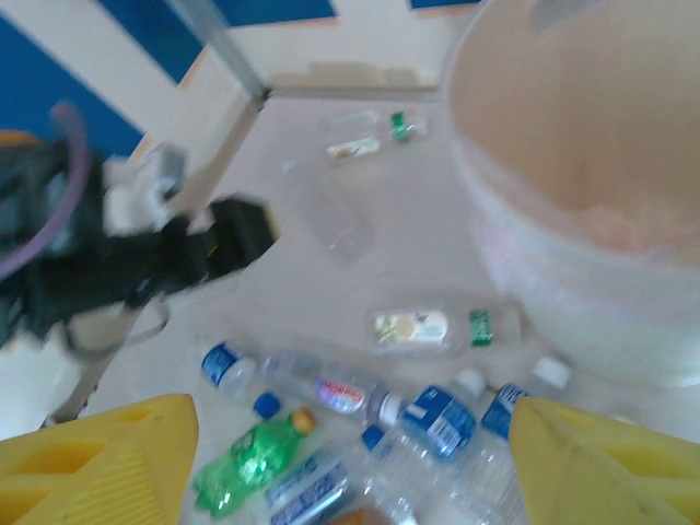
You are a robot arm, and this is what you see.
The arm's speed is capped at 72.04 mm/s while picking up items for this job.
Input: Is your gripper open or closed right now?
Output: Your gripper is open, with its yellow fingers wide apart.
Input: What is the distance between the camera and the surface at (240,111) in millimetres? Return JSON.
Output: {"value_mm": 895}
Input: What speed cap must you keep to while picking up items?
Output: The arm's speed is capped at 72.04 mm/s.
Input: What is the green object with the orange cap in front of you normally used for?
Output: Holding drinks
Input: In this picture, how far from the camera is the bin at (569,252) in millimetres? Return JSON.
Output: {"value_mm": 192}
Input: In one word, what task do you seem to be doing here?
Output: Sorting
Input: Depth to the surface at (329,400), please. [millimetres] Return JSON.
Output: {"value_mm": 469}
